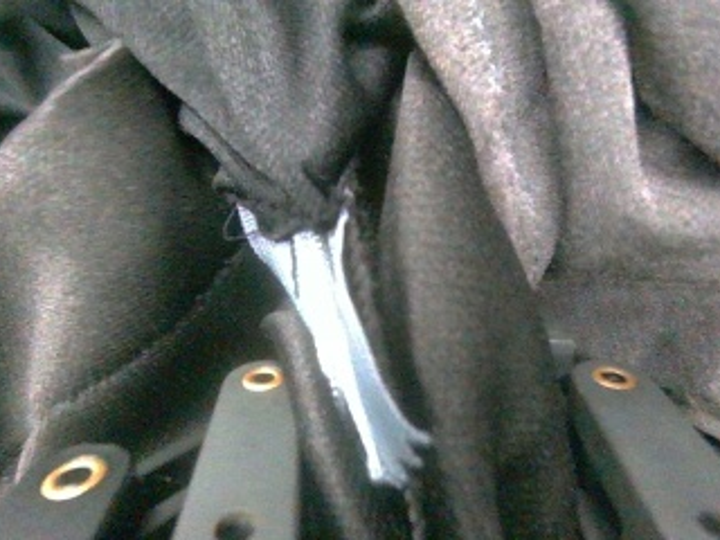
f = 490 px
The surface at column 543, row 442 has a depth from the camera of 6.6 cm.
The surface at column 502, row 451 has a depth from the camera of 6.7 cm.
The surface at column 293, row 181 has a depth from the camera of 7.8 cm.
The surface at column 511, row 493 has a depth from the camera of 6.5 cm.
